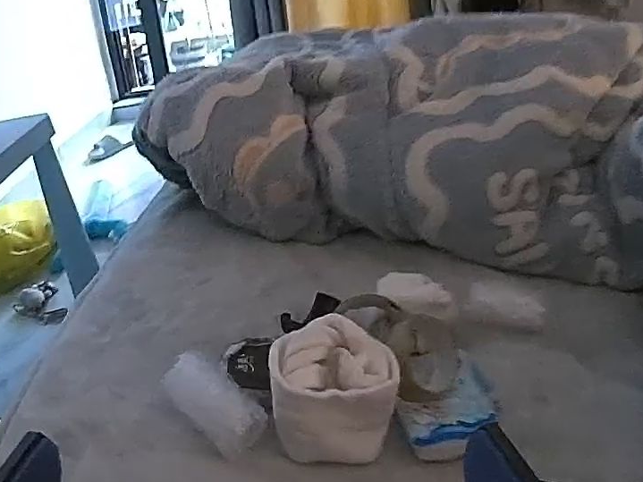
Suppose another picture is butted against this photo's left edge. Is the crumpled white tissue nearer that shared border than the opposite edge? yes
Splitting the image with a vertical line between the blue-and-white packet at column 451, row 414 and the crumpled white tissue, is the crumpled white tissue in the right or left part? left
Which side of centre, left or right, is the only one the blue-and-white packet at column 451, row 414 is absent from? left
